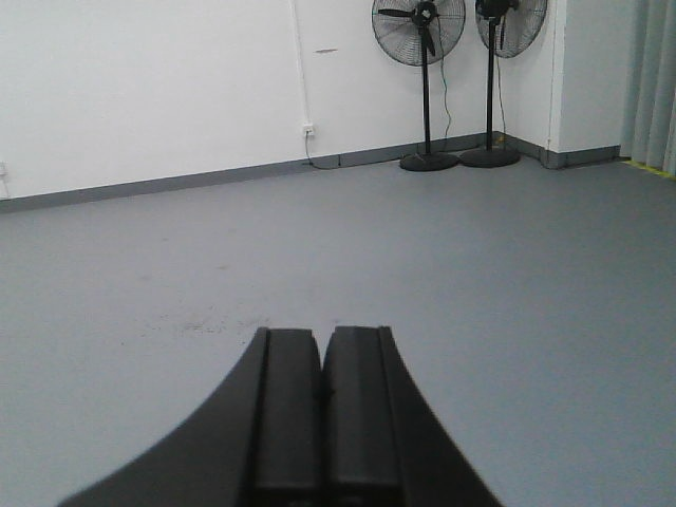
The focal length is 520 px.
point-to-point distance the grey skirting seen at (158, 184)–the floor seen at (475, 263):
2.31 meters
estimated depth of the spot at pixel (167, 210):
3.21 meters
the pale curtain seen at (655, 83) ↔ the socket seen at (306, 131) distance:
2.08 meters
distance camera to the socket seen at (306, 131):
3.59 meters
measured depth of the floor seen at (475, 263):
2.17 meters
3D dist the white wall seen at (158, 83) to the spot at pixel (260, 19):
0.77 meters
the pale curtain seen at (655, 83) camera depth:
2.93 meters
